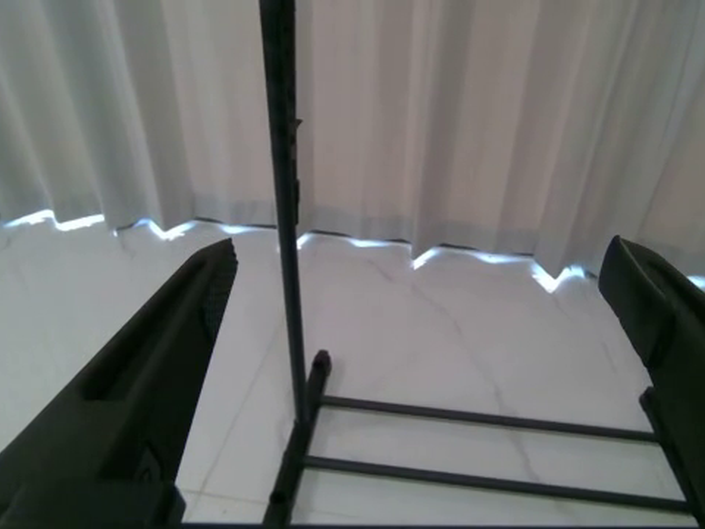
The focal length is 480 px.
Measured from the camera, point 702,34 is 102.2 cm away.
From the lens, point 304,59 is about 123.2 cm away.
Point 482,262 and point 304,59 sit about 76.5 cm from each other.
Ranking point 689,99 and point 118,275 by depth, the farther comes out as point 118,275.
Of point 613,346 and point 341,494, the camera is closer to point 341,494.
